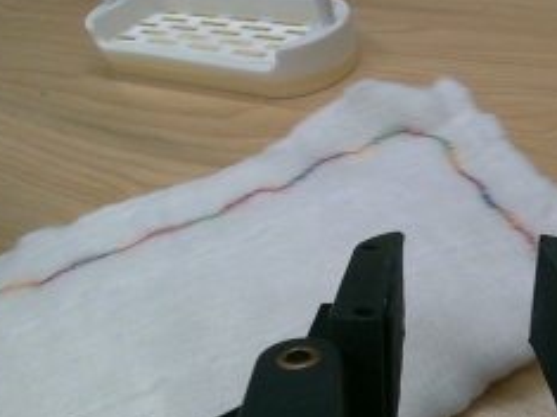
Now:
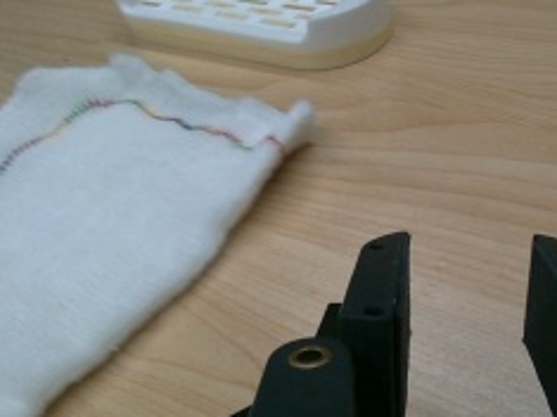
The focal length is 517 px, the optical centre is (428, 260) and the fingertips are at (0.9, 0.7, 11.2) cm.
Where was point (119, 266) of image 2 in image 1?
[99, 292]
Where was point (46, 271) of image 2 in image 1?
[33, 302]
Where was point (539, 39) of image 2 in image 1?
[499, 61]
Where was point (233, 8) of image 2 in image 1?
[206, 40]
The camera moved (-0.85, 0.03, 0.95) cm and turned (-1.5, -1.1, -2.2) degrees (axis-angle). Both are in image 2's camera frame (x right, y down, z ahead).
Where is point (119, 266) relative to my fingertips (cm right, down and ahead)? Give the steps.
In image 1: (99, 292)
Lens distortion: small
Without the rotation = (99, 292) rotated by (1.5, 1.1, 2.2) degrees = (112, 266)
Shift in x = 112 - 119 = -7 px, too small to triangulate
Estimated depth ≈ 16.6 cm
Right of the camera = (x - centre x) × depth / focal length = (119 - 428) × 16.6 / 517 = -9.9 cm
Down from the camera = (y - centre y) × depth / focal length = (266 - 260) × 16.6 / 517 = 0.2 cm
Offset = (right, down, depth) - fingertips = (-9.9, 0.2, 16.6) - (0.9, 0.7, 11.2) = (-10.8, -0.5, 5.4) cm
Is that point where the fingertips would close? no
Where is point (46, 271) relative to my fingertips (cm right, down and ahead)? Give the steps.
In image 1: (33, 302)
Lens distortion: small
Without the rotation = (33, 302) rotated by (1.5, 1.1, 2.2) degrees = (48, 273)
Shift in x = 48 - 46 = 2 px, too small to triangulate
Estimated depth ≈ 16.7 cm
Right of the camera ≈ -12.5 cm
Down from the camera ≈ 0.4 cm
Offset = (right, down, depth) - fingertips = (-12.5, 0.4, 16.7) - (0.9, 0.7, 11.2) = (-13.4, -0.3, 5.5) cm
Is that point where the fingertips would close? no
